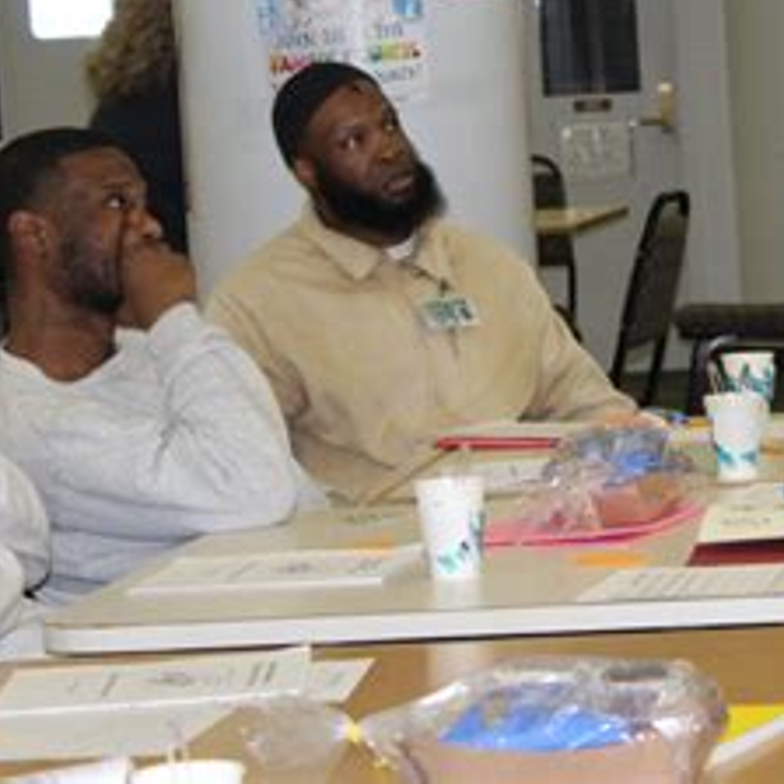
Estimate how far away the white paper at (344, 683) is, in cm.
235.2
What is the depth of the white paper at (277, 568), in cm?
285.7
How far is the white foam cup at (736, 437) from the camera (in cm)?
331.8
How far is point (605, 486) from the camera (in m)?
3.055
